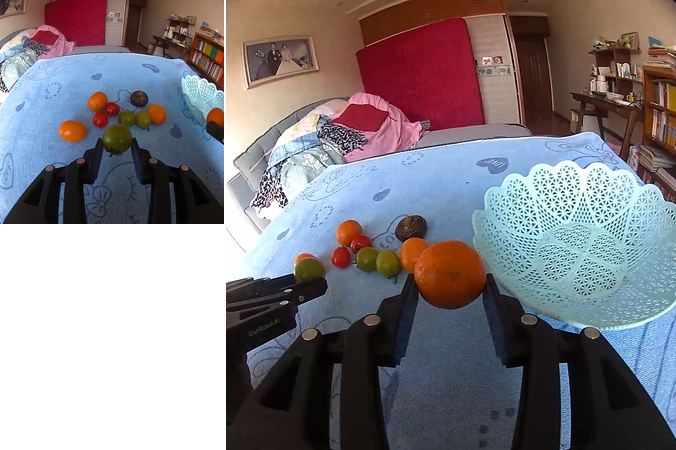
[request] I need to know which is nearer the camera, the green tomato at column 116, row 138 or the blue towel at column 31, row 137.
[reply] The green tomato
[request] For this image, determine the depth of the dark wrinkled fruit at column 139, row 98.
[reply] 216 mm
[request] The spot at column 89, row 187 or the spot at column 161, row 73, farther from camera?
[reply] The spot at column 161, row 73
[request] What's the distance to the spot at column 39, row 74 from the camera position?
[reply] 299 mm
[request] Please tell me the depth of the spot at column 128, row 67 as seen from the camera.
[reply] 349 mm
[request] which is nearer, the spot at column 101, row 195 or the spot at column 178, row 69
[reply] The spot at column 101, row 195
